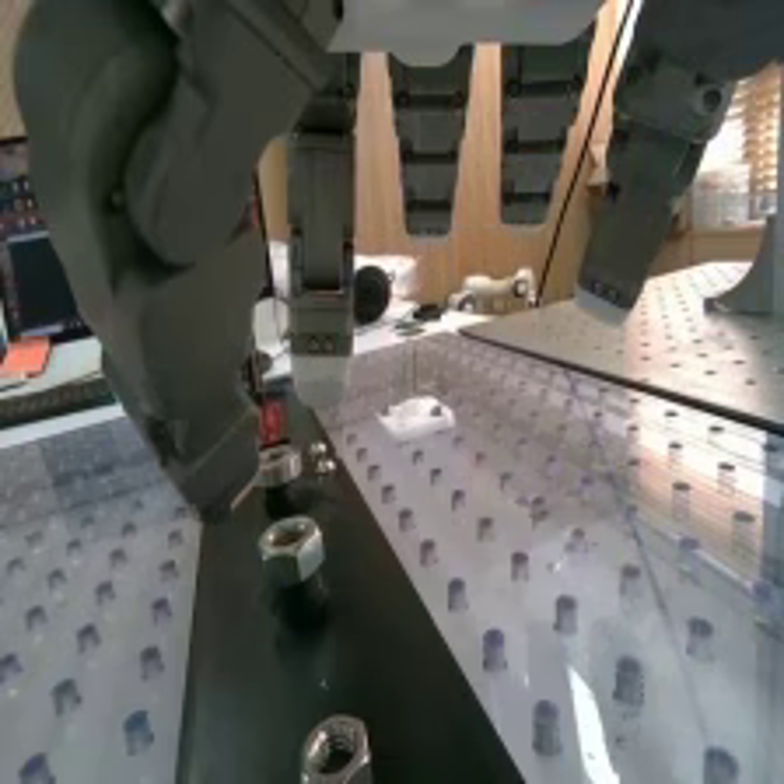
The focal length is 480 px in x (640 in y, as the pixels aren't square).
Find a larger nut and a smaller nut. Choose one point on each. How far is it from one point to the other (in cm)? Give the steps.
Larger nut: at (292, 551), depth ≈ 14.3 cm
Smaller nut: at (337, 754), depth ≈ 9.2 cm
Difference in the image plane ≈ 2.6 cm
Depth difference = 14.3 - 9.2 = 5.1 cm
Total distance = √(difference in the image plane² + depth difference²) = √(2.6² + 5.1²) = 5.7 cm
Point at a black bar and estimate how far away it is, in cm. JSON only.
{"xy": [243, 673], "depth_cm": 13.3}
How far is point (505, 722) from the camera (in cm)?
11.5
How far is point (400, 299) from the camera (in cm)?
129.7
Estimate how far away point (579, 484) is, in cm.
20.4
